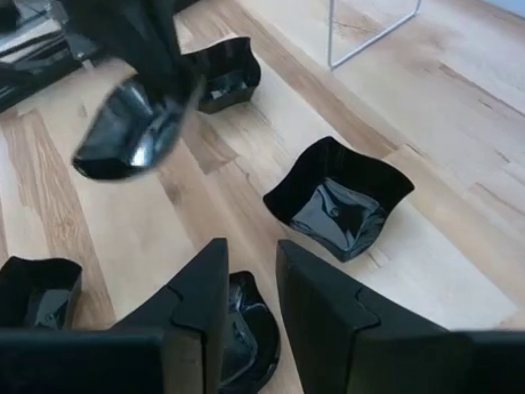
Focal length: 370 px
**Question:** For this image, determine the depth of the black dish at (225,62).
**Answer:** 413 mm.

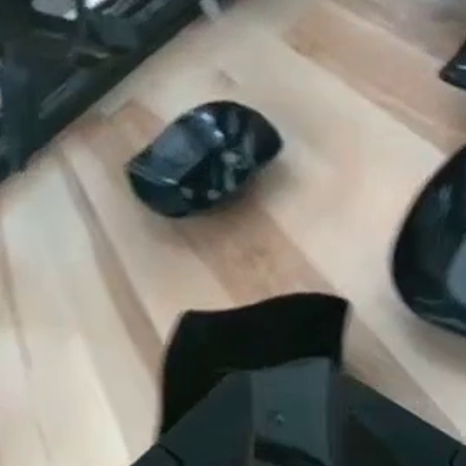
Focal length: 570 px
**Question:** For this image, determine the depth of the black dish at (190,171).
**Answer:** 325 mm.

